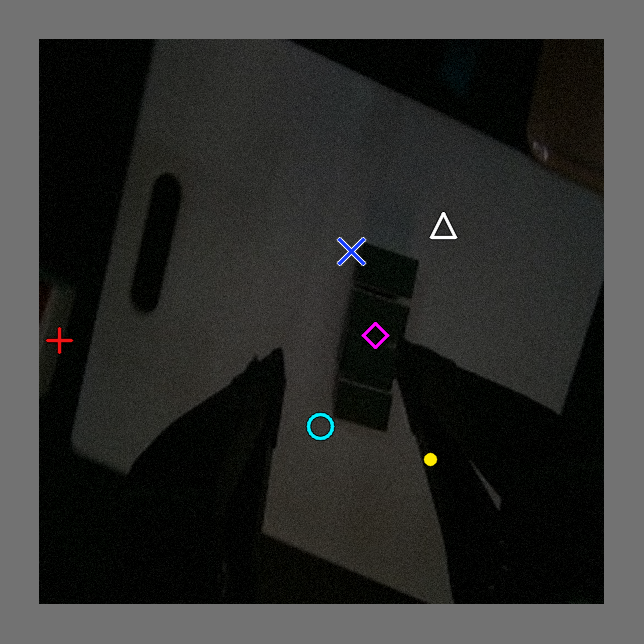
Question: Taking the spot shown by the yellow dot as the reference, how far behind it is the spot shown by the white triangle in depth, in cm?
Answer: Approximately 18.4 cm

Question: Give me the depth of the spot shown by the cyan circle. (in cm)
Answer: Approximately 30.8 cm

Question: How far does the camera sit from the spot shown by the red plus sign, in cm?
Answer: Approximately 28.6 cm

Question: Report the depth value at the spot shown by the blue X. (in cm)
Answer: Approximately 29.8 cm

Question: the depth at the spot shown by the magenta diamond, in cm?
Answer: Approximately 28.6 cm

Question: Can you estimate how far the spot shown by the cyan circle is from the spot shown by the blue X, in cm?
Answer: Approximately 11.8 cm

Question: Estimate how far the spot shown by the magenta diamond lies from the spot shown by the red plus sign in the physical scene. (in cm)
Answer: Approximately 26.4 cm

